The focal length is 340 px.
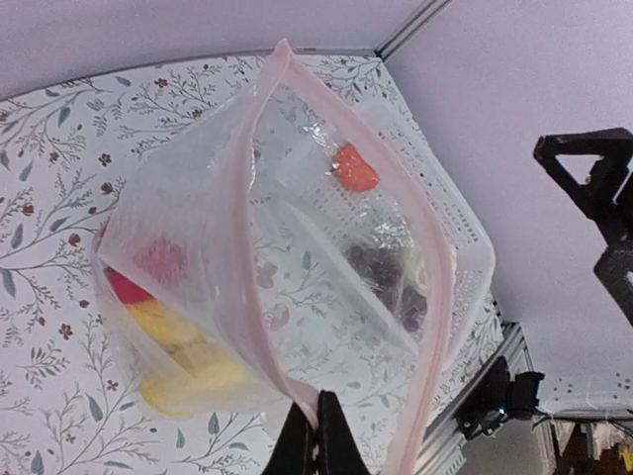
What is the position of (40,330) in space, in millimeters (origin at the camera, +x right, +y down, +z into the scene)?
(-303, 107, 277)

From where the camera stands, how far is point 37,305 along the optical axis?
28.3 centimetres

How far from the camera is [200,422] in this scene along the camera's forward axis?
338 mm

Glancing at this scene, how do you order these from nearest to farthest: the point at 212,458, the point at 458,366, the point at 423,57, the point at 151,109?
1. the point at 212,458
2. the point at 151,109
3. the point at 458,366
4. the point at 423,57

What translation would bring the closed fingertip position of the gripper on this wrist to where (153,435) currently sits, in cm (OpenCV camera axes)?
(-18.3, 17.9, 21.4)

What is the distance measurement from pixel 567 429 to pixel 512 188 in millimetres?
857

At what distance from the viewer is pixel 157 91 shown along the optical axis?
41.7 cm

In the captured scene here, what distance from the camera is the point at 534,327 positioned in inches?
26.34

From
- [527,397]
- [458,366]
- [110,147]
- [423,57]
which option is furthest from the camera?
[423,57]

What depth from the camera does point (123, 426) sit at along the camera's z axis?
0.966 feet

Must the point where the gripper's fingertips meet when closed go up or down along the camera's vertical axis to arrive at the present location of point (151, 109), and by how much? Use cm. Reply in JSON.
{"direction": "up", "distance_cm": 22.3}

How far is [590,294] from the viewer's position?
1.751 feet

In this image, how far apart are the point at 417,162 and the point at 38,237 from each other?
54.6 cm

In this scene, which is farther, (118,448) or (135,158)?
(135,158)

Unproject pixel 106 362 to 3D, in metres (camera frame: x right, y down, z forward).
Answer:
(-0.230, 0.143, 0.308)

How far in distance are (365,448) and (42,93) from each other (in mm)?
672

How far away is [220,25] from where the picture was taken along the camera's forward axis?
43.4 centimetres

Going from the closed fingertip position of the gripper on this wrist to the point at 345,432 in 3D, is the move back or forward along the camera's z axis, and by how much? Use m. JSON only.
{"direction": "back", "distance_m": 0.024}

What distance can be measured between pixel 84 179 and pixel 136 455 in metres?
0.332

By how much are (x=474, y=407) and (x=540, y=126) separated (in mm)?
557

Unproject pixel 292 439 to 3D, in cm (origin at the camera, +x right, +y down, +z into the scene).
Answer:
(-0.5, 4.7, 6.7)

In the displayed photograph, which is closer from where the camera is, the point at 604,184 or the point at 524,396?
the point at 604,184

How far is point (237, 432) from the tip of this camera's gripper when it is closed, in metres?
0.336

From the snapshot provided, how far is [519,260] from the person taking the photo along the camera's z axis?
2.145 feet

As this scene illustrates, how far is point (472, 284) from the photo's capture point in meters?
0.504

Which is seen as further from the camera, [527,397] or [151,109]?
[527,397]

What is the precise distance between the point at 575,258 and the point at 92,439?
0.848 m
